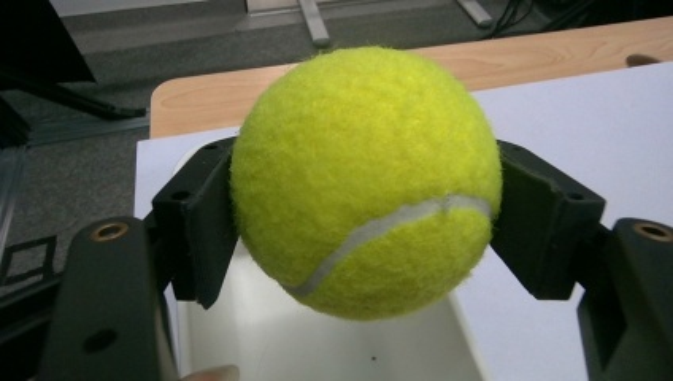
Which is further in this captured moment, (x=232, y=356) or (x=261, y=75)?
(x=261, y=75)

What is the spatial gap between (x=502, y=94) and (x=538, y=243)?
0.966ft

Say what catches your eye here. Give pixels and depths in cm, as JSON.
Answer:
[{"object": "ball", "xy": [365, 181], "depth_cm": 6.9}]

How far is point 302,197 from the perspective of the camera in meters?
0.073

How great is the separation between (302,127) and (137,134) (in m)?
1.271

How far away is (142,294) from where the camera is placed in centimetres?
5.8

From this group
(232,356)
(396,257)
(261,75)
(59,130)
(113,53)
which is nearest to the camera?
(396,257)

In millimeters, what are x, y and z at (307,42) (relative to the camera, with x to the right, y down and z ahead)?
(-128, -651, 1503)

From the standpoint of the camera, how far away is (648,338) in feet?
0.175

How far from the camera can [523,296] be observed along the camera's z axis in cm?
22.3

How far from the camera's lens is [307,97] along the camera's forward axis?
0.075 m

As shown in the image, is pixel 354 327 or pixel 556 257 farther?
pixel 354 327

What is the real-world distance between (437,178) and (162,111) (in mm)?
324

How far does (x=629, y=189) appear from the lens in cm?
27.5

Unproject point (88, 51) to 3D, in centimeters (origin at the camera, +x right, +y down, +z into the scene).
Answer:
(-99.5, -55.8, 136.9)

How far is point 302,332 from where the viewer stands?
20.6 cm

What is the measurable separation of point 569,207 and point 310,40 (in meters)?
1.590

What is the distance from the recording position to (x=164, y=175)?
0.262 metres
